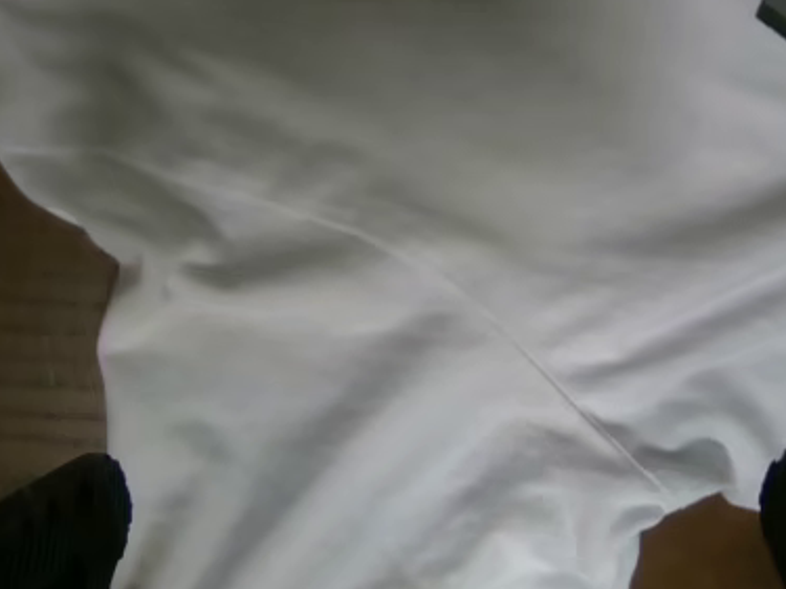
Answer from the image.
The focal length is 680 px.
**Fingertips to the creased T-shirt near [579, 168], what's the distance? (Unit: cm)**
12.0

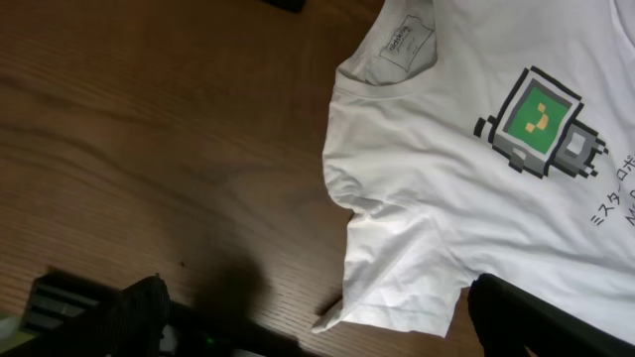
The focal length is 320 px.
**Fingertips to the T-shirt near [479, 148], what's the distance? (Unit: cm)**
32.3

